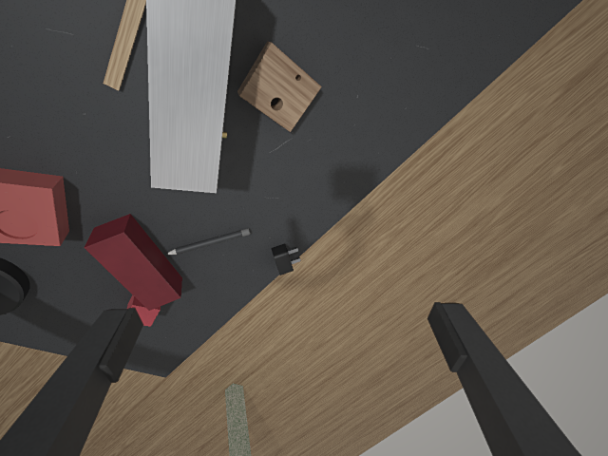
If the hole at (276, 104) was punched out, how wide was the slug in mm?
14
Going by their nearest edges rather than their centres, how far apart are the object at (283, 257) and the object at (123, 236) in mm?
137
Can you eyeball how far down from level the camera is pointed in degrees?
51
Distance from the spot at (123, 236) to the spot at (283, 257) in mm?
206
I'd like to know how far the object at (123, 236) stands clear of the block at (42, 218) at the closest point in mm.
25
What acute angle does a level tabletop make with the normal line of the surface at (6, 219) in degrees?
90
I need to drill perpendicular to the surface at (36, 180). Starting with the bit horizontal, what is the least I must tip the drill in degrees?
0
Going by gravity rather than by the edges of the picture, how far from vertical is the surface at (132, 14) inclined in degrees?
90
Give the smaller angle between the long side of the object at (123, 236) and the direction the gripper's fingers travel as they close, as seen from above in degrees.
73
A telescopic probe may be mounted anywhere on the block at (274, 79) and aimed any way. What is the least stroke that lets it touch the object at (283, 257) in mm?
176
